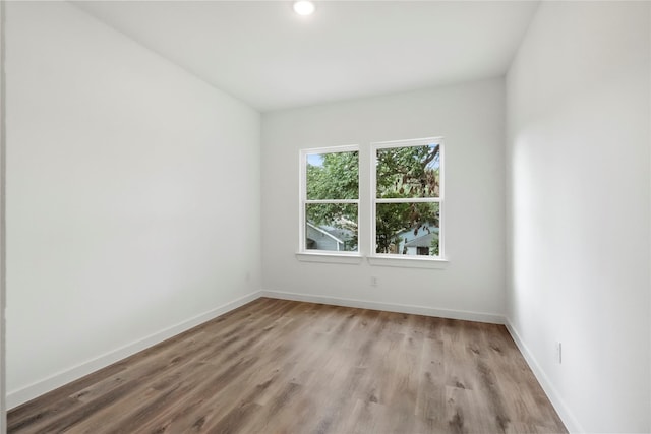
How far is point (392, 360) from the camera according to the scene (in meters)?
2.53

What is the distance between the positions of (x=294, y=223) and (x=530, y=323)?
290 centimetres

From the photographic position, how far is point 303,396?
202cm

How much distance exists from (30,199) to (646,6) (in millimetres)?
3233

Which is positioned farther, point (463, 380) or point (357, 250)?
point (357, 250)

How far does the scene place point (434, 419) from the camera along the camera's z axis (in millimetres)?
1797

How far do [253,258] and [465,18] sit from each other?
3.57m

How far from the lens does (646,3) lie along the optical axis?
3.57ft

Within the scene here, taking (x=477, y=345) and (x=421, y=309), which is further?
(x=421, y=309)

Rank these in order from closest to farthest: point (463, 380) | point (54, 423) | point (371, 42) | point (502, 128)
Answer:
point (54, 423), point (463, 380), point (371, 42), point (502, 128)

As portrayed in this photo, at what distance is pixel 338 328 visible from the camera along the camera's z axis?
10.6 ft

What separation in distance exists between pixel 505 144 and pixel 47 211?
13.4ft

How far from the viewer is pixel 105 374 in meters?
2.29

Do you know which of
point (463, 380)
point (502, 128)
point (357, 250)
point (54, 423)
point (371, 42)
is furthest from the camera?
point (357, 250)

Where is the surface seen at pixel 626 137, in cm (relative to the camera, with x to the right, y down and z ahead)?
(119, -31, 121)

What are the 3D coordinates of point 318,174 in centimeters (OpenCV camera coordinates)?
(-9, -61, 434)

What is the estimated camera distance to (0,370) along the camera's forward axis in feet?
1.92

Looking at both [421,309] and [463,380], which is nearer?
[463,380]

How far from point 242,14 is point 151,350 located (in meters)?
2.89

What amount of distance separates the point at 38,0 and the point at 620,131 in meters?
3.37

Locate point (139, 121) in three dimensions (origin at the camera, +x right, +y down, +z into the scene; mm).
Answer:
(-1639, -844, 2701)

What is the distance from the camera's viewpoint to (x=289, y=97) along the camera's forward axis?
3.88 metres

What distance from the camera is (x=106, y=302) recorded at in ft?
7.95
